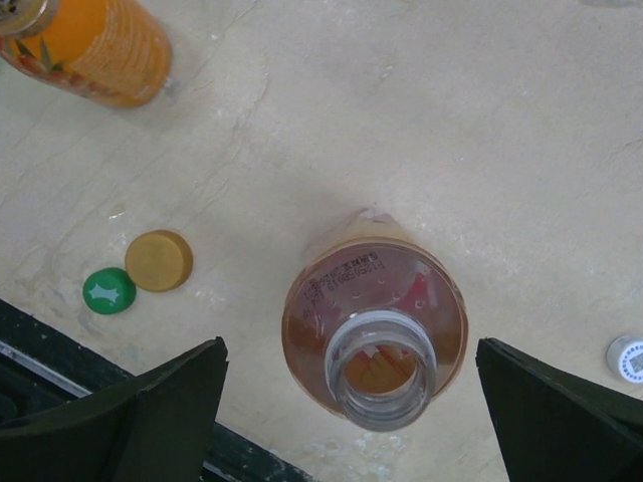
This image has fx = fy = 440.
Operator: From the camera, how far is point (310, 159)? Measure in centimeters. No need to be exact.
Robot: 28 cm
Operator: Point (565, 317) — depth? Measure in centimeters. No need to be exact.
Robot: 28 cm
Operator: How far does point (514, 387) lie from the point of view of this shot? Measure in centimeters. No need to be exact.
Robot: 11 cm
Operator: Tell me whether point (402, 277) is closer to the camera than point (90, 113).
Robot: yes
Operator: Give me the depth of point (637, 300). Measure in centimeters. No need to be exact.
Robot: 28 cm
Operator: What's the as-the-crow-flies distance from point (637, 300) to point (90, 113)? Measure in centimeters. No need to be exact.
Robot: 38 cm
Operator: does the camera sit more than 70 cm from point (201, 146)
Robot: no
